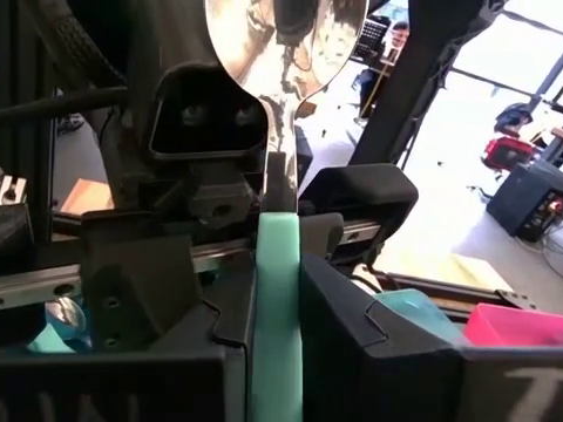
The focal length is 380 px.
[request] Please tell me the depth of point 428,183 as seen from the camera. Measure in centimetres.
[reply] about 371.1 centimetres
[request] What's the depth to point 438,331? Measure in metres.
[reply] about 0.477 metres
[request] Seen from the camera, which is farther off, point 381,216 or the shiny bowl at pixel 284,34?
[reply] point 381,216
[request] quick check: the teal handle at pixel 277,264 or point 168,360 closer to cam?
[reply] point 168,360
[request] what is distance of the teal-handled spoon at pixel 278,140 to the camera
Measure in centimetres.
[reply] about 11.1 centimetres
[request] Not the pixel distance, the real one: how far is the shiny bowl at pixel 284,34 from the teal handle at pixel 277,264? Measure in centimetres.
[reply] about 6.4 centimetres
